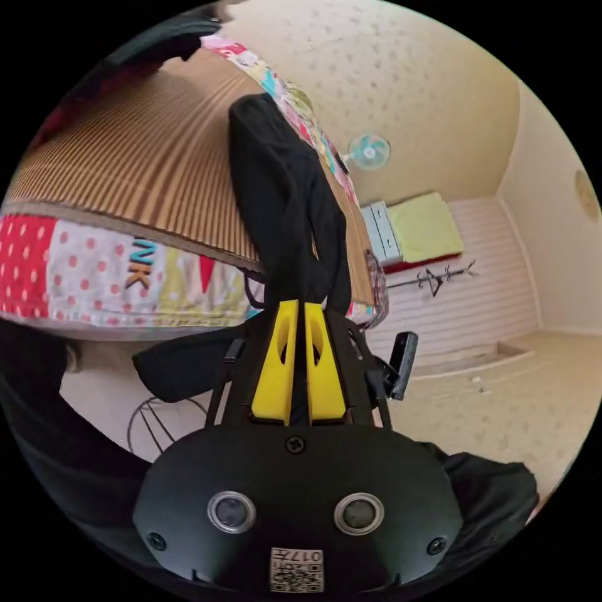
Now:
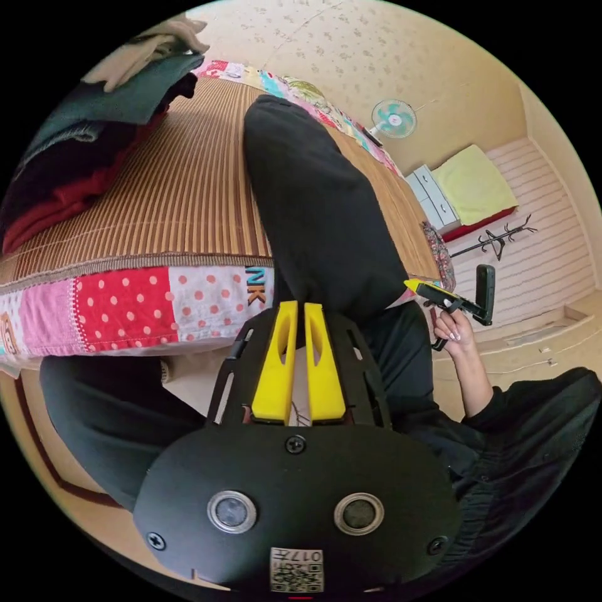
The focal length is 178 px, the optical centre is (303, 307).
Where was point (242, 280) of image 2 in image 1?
[125, 253]
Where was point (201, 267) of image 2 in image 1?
[86, 226]
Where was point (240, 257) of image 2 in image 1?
[131, 223]
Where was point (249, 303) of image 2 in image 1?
[127, 286]
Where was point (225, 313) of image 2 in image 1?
[97, 292]
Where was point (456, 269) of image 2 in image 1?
[390, 299]
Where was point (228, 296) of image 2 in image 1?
[104, 270]
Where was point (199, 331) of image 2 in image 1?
[68, 310]
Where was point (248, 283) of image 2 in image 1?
[131, 259]
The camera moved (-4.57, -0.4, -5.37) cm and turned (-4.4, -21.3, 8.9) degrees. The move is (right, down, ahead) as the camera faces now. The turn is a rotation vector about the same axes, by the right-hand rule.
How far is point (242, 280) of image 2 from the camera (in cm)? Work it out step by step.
In image 1: (125, 253)
Lens distortion: too large to triangulate
Depth by eye ≈ 21.3 cm
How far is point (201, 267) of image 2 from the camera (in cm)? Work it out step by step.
In image 1: (86, 226)
Lens distortion: too large to triangulate
Depth by eye ≈ 18.1 cm
